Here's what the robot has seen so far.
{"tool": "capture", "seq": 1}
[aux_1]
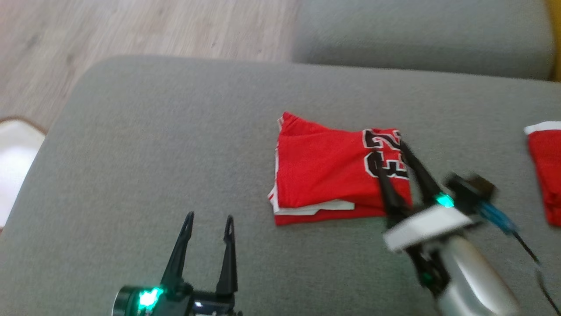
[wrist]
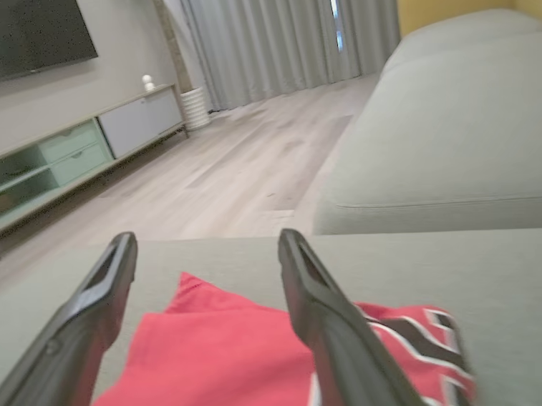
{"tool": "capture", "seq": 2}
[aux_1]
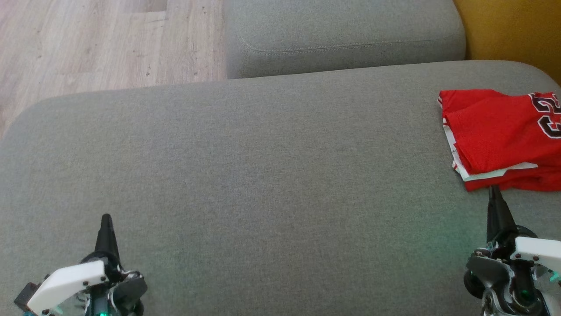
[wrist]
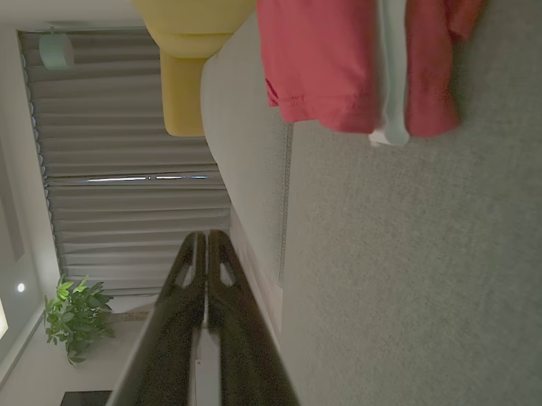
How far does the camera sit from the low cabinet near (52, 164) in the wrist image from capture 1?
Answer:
1.90 metres
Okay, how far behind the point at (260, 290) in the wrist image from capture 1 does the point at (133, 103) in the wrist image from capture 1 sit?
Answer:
2.20 metres
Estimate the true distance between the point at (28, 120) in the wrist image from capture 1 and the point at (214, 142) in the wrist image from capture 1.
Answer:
1.30 metres
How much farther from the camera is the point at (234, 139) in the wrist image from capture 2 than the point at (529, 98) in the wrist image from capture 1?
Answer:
0.25 metres
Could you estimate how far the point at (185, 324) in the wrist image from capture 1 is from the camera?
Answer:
0.24 metres
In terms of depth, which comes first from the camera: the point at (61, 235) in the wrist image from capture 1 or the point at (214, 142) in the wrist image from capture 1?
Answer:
The point at (61, 235) in the wrist image from capture 1
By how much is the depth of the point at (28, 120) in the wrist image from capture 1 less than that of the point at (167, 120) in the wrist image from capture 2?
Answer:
0.68 metres
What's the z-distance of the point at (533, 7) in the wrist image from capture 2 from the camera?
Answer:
0.13 metres
